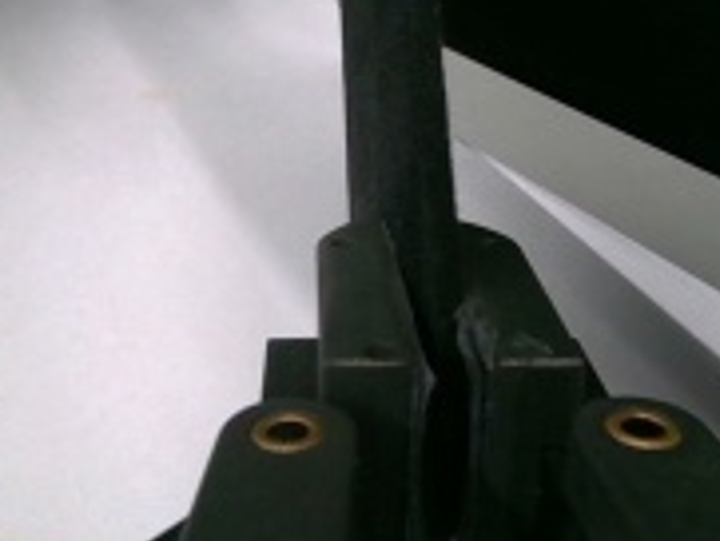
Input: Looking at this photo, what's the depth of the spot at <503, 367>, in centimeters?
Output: The depth is 7.4 centimeters.
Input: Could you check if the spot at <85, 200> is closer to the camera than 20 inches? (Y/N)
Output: Y.
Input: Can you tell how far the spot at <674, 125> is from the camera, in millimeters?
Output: 130 millimeters from the camera.
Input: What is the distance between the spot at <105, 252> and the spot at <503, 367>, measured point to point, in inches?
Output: I get 7.0 inches.
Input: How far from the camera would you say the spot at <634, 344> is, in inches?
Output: The spot at <634, 344> sits about 7.0 inches away.
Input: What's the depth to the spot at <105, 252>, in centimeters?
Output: About 23.3 centimeters from the camera.
